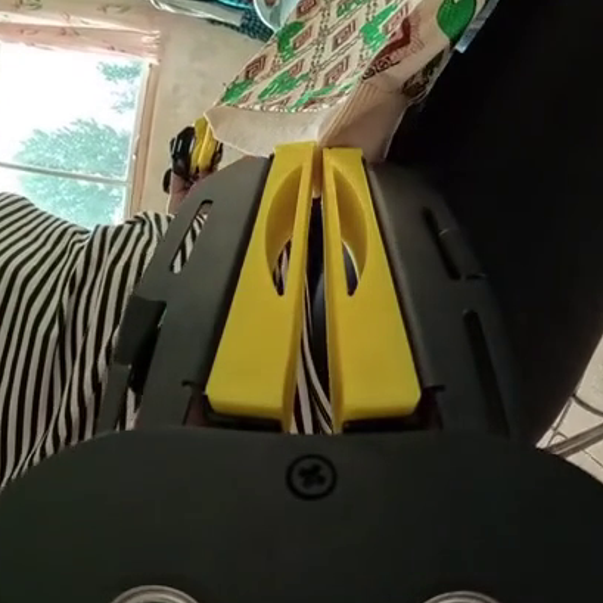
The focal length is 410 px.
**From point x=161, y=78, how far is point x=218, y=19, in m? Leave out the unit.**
0.741

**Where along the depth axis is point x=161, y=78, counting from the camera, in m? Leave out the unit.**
2.664

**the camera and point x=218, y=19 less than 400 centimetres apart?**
yep

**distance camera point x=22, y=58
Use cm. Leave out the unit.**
242.3

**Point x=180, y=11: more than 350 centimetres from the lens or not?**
nope

